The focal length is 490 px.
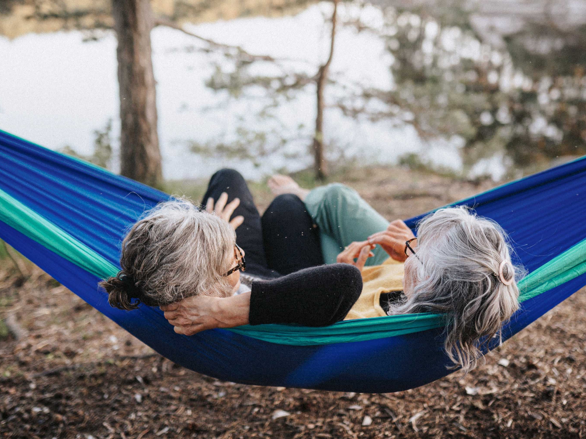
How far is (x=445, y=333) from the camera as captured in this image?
3.80 feet

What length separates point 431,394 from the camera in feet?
5.91

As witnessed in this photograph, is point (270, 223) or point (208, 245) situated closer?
point (208, 245)

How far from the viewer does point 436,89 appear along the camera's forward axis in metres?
5.45

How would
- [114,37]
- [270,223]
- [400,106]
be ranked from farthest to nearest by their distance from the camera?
[400,106]
[114,37]
[270,223]

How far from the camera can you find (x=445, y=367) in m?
1.26

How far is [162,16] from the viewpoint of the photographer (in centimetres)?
465

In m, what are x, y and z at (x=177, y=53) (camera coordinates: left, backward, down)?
(1.02, -4.41, -1.47)

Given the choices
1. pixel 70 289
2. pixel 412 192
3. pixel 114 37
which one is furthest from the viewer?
pixel 412 192

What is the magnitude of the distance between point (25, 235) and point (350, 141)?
4390mm

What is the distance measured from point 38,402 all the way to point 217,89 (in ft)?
11.1

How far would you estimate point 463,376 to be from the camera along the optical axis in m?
1.77

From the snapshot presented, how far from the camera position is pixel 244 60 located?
438 cm

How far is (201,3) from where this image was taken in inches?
196

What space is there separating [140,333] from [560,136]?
7.92 m

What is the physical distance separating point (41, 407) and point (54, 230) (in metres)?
0.81

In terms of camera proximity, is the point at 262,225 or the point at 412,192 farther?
the point at 412,192

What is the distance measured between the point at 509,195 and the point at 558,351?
0.73 metres

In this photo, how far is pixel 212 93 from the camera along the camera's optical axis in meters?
4.77

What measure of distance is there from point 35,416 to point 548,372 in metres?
1.86

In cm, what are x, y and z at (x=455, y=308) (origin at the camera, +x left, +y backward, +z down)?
(-37, -111, 21)

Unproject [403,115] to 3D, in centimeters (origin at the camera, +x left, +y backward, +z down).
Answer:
(-121, -535, -114)

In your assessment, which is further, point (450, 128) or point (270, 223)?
point (450, 128)
